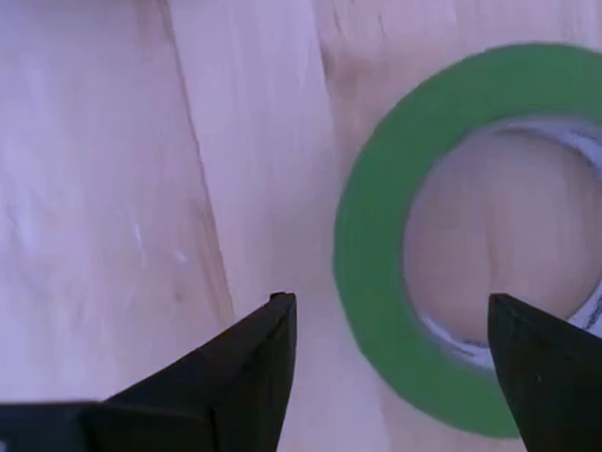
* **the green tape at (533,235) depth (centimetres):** 15.2
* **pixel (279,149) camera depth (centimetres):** 15.7
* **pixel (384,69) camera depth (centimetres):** 15.0
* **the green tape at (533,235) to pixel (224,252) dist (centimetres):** 11.1
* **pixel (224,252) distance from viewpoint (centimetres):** 16.3
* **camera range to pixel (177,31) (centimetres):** 15.5
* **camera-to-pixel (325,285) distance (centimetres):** 16.1
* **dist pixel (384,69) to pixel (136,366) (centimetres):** 13.9
